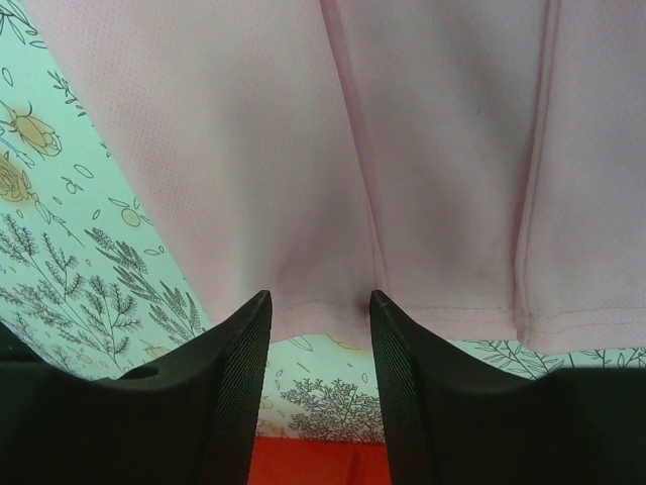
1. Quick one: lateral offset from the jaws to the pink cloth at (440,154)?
0.037 m right.
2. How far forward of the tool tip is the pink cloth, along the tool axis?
0.017 m.
